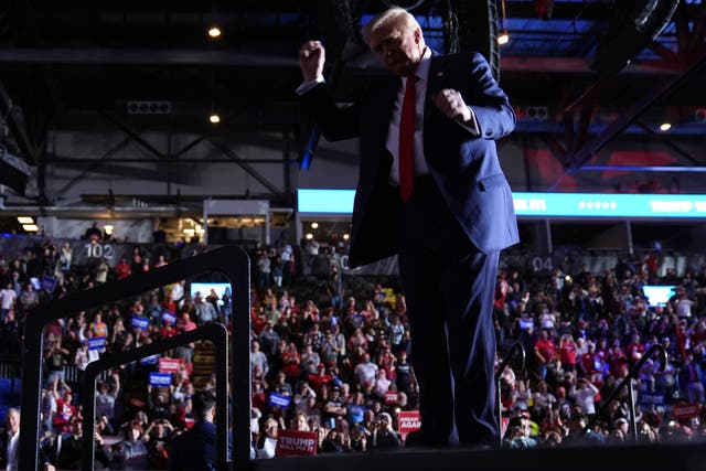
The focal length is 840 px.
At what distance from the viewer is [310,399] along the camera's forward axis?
11.1 metres

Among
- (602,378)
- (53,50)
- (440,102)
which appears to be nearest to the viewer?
(440,102)

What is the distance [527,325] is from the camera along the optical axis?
50.6 feet

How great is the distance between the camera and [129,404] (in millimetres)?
10477

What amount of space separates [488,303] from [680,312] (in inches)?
671

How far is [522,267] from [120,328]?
10.9m

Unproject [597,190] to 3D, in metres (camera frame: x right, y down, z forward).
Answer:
(7.23, -1.34, 24.78)

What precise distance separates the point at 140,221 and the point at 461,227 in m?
22.0

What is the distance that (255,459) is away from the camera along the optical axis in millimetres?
1864

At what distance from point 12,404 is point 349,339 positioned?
18.5 ft

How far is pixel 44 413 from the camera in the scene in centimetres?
943

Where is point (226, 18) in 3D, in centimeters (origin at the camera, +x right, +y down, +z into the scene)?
(-296, -510, 1964)

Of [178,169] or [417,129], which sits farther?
[178,169]

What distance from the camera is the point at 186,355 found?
40.2 feet

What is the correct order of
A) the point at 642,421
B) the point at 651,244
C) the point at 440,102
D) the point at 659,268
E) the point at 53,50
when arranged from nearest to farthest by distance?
the point at 440,102
the point at 642,421
the point at 53,50
the point at 659,268
the point at 651,244

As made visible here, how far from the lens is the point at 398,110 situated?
7.77ft

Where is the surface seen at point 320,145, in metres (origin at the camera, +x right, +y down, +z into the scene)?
(-0.92, -2.55, 23.64)

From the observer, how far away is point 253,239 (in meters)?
21.6

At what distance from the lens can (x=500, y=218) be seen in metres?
2.20

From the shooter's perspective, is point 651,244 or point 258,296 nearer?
point 258,296

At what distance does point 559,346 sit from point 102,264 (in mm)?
9087

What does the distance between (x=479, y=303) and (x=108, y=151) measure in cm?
2228

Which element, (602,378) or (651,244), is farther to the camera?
(651,244)
